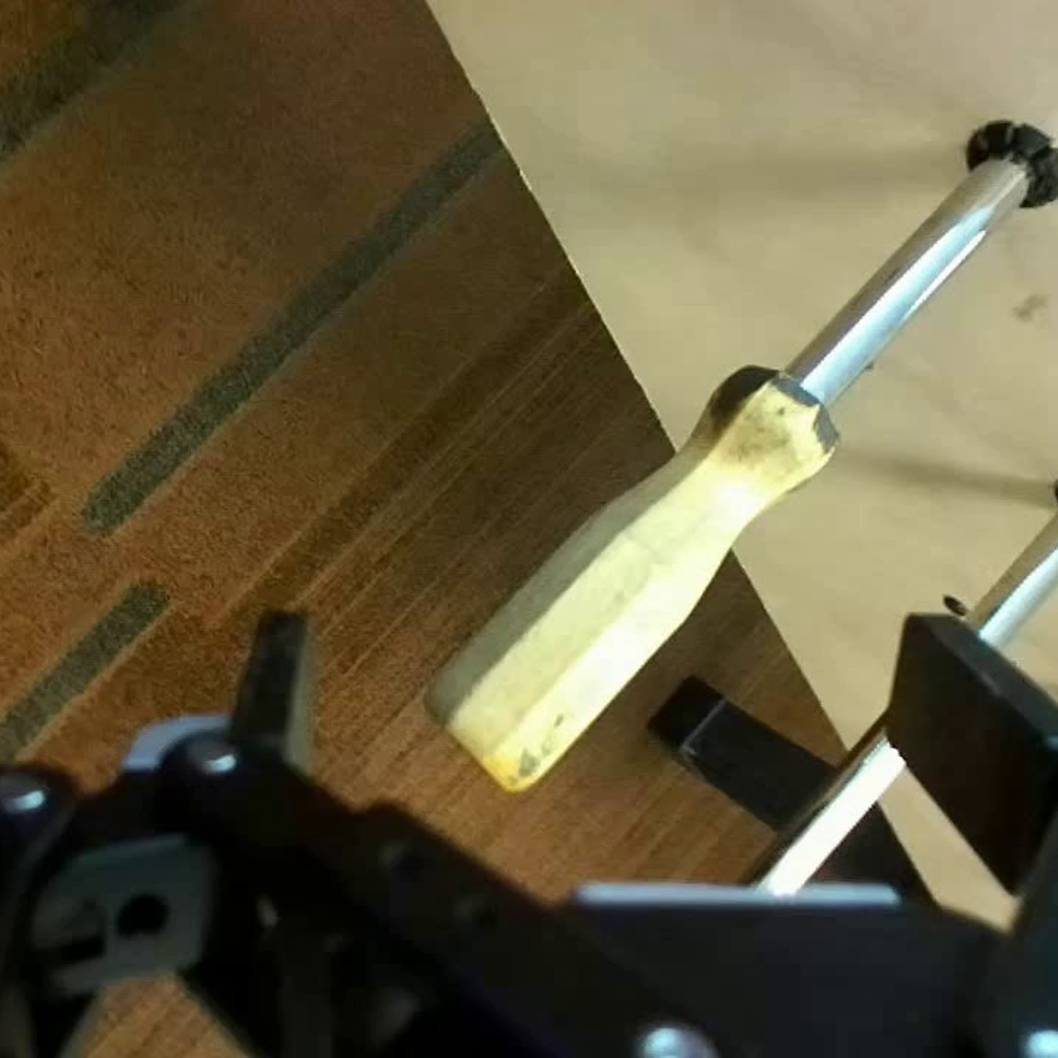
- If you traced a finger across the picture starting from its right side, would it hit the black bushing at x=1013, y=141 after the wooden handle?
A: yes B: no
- B: no
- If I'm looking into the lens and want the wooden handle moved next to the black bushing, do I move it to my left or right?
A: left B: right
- A: left
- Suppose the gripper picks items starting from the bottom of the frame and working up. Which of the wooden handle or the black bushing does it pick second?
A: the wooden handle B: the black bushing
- B: the black bushing
